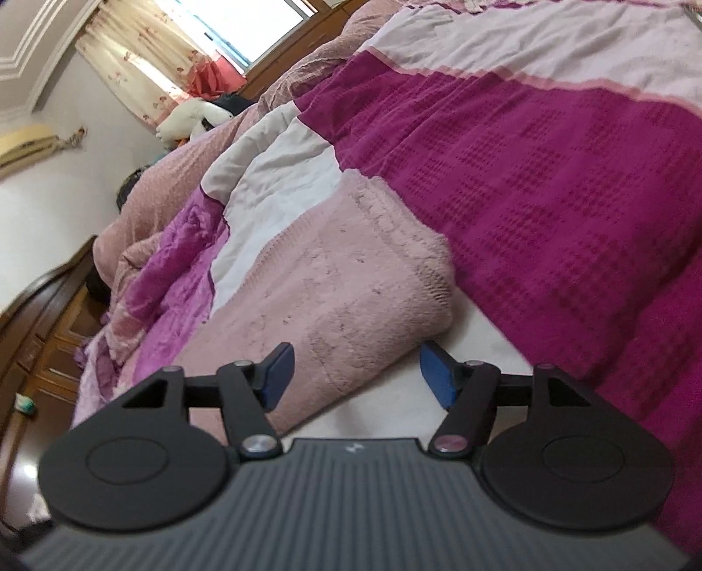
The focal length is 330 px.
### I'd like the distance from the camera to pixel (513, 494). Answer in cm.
around 4.0 centimetres

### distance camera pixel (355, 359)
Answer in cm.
around 17.4 centimetres

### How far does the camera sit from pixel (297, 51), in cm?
around 189.5 centimetres

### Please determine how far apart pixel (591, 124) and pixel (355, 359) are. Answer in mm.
around 208 millimetres

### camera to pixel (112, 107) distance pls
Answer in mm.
around 1993 millimetres

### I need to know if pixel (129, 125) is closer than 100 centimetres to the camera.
nope

